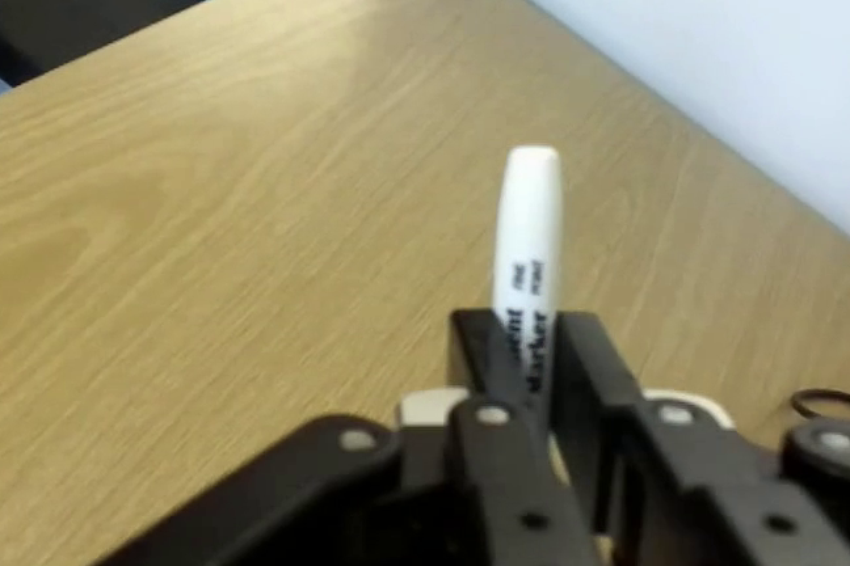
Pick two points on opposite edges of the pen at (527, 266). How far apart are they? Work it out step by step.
True size: about 1.1 cm
Edge pixels: (493, 264), (558, 268)
Size in the image = sqrt((558 - 493)^2 + (268 - 264)^2) = 65 px
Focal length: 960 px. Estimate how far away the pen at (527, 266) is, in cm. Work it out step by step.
Distance from the camera = focal length * true size / size in the image = 960 * 1.1 / 65 = 16.2 cm
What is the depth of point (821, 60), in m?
0.795
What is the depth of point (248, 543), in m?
0.100
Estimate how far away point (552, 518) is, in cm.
9.8
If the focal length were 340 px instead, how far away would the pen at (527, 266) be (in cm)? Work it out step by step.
Distance from the camera = focal length * true size / size in the image = 340 * 1.1 / 65 = 5.8 cm
